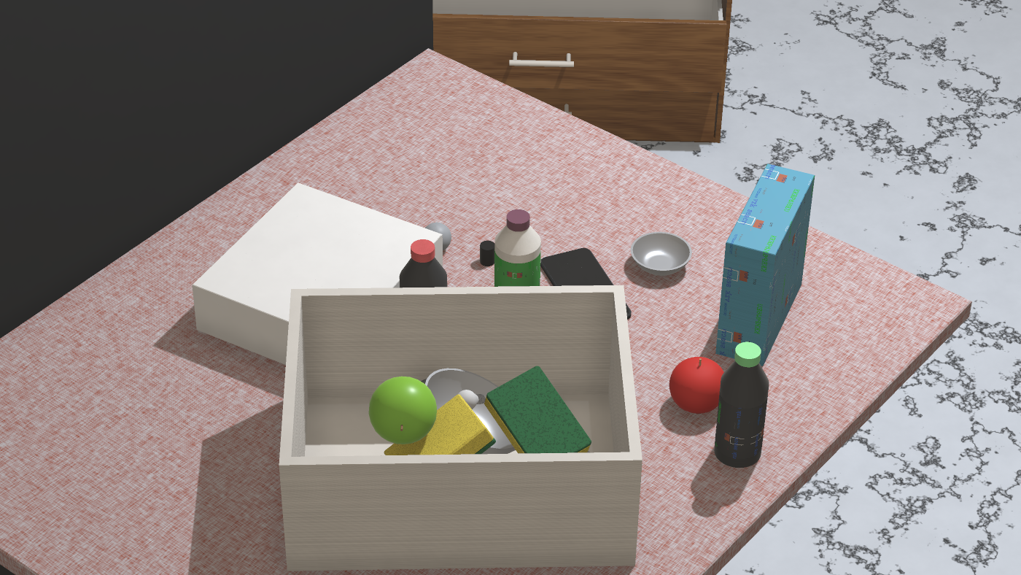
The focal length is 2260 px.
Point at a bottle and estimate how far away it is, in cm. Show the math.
Position in the image: (517, 252)
Opposite edges: (494, 248), (540, 248)
Span in the image = 540 - 494 = 46 px
Real span ≈ 5.9 cm
Depth = focal length × real span / span in the image = 2260 × 5.9 / 46 = 289.9 cm
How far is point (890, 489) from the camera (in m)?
3.67
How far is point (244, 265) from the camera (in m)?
2.88
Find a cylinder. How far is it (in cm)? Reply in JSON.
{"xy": [487, 253], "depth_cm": 299.5}
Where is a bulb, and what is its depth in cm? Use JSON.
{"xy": [472, 398], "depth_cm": 262.3}
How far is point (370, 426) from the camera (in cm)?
276.7
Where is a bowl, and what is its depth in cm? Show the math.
Position in the image: (661, 252)
Opposite edges: (631, 253), (691, 253)
Span in the image = 691 - 631 = 60 px
Real span ≈ 8.0 cm
Depth = focal length × real span / span in the image = 2260 × 8.0 / 60 = 301.3 cm
